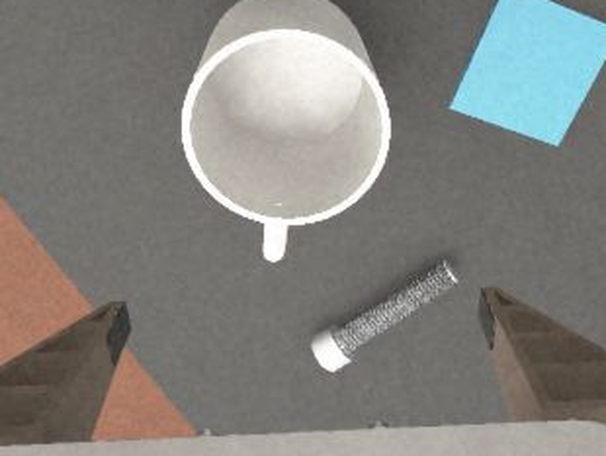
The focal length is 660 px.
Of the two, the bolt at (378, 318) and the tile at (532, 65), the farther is the bolt.
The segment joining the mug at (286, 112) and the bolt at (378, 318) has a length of 14 cm.
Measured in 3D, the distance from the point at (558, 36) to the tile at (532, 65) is 2 cm.
